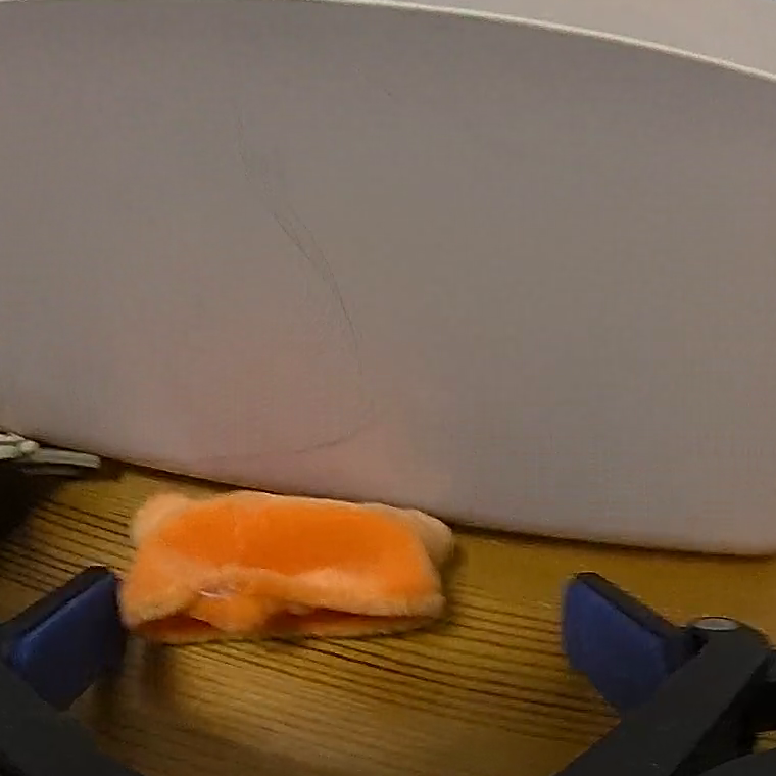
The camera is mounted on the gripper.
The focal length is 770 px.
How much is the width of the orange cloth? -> 3cm
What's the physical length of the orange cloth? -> 6cm
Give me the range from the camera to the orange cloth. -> 14cm
